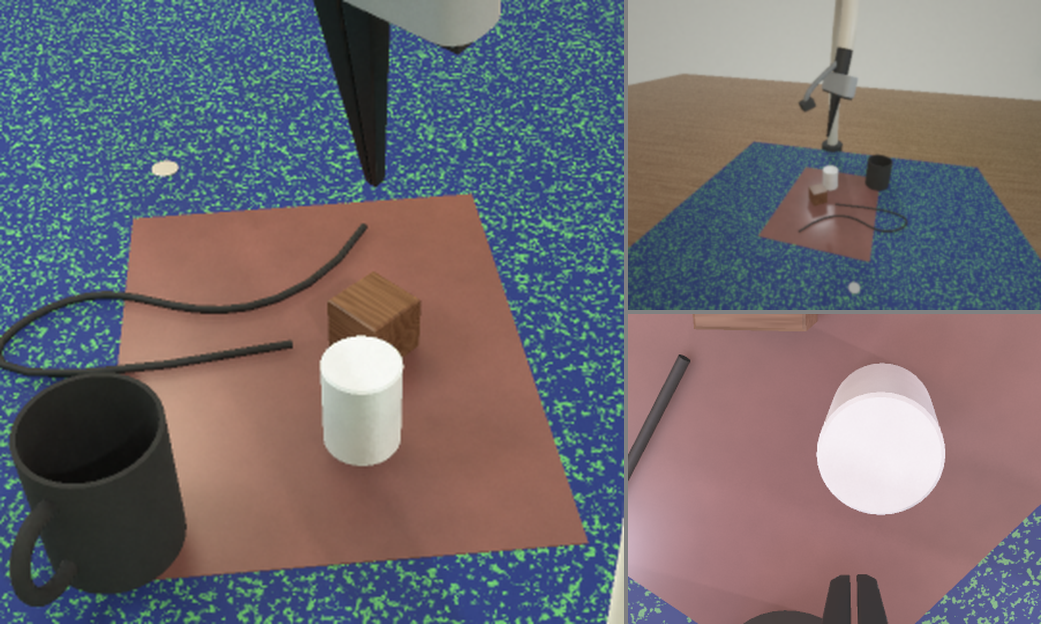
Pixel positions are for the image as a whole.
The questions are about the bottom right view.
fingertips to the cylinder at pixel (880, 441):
11.5 cm
